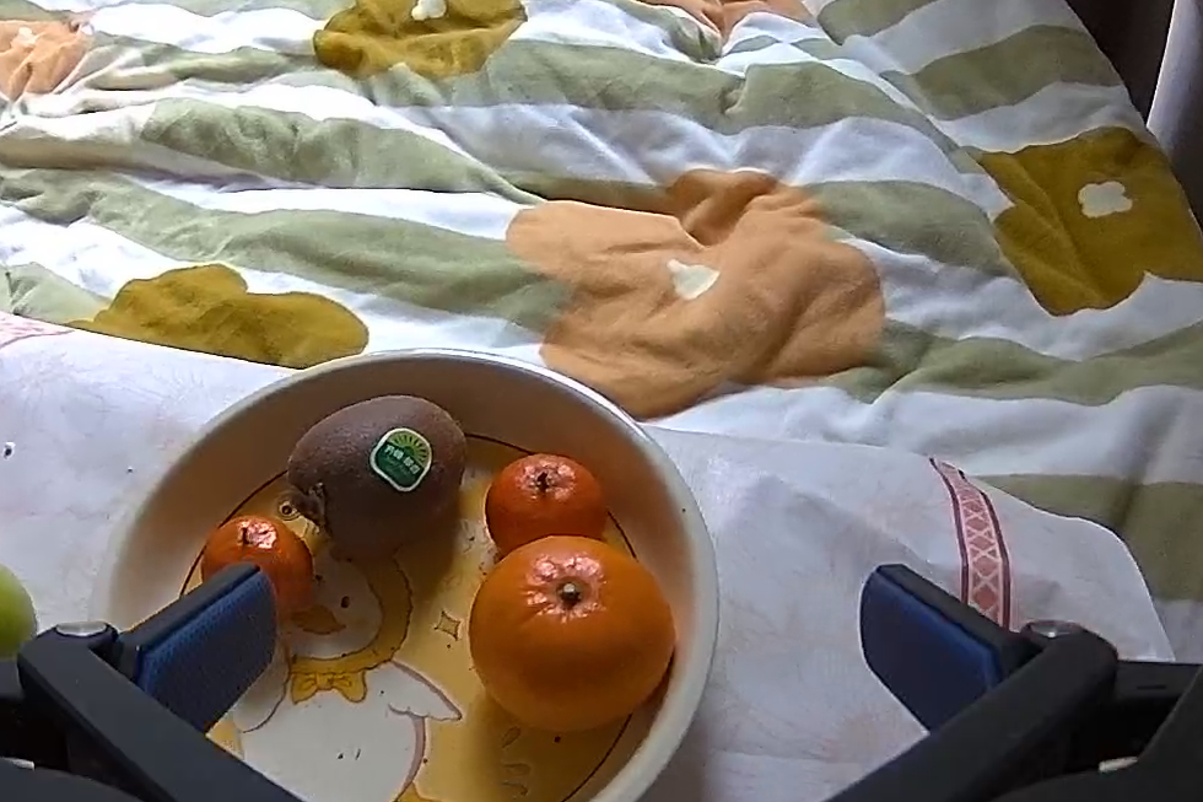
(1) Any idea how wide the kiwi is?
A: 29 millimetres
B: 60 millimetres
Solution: B
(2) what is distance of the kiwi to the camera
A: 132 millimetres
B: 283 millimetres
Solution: B
